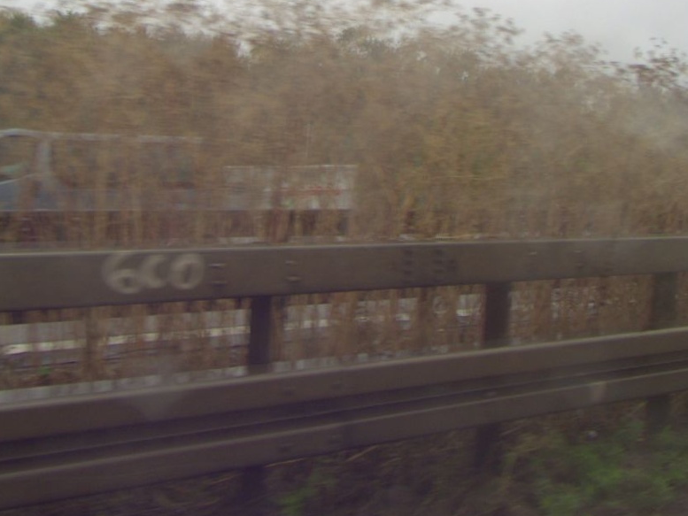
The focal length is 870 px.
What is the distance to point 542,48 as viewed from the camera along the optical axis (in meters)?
5.70

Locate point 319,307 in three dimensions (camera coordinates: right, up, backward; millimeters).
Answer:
(-135, -238, -4461)

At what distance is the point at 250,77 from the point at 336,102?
1.50 feet

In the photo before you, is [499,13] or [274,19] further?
[499,13]

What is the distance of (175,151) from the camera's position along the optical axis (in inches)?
150

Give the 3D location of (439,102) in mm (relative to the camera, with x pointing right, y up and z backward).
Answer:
(471, 752, -4400)

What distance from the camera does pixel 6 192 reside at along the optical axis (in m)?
3.87

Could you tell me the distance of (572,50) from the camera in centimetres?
495

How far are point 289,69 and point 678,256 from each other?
2373mm

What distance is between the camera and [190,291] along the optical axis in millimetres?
3110

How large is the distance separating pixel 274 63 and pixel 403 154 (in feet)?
2.82

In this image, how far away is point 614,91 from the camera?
4888 mm

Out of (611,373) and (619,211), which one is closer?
(611,373)

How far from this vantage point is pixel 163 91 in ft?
11.7

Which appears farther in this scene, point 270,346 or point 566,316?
point 566,316

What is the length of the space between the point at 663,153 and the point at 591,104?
811mm

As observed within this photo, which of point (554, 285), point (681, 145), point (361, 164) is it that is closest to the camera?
point (361, 164)

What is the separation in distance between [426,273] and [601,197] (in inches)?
59.7

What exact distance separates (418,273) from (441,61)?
1291 millimetres

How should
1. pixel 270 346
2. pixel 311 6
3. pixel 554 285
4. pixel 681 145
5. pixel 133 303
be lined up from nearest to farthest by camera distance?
pixel 133 303, pixel 270 346, pixel 311 6, pixel 554 285, pixel 681 145

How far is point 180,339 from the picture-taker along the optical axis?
4187mm

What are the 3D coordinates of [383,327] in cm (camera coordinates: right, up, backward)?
(20, -35, -482)

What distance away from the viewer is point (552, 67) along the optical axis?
5.47m
